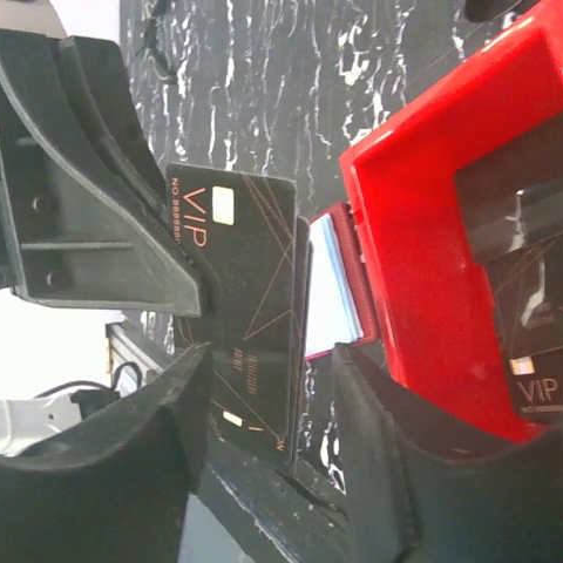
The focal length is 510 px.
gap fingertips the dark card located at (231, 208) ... 4 centimetres
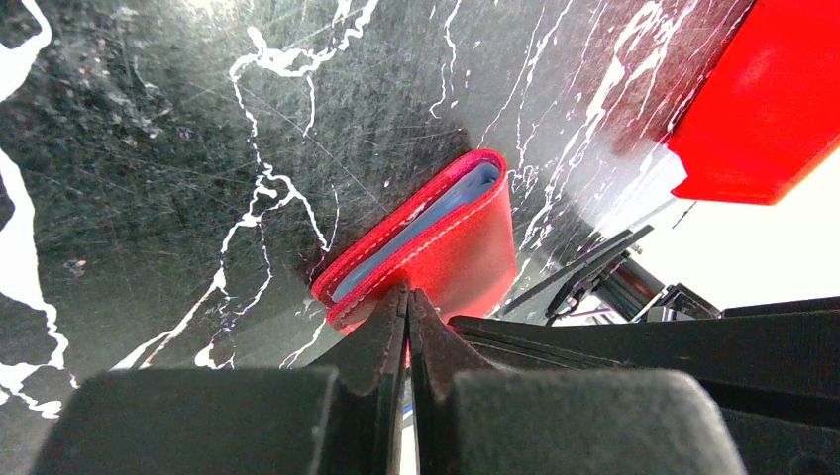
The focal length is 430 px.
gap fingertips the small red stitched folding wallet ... 2 centimetres
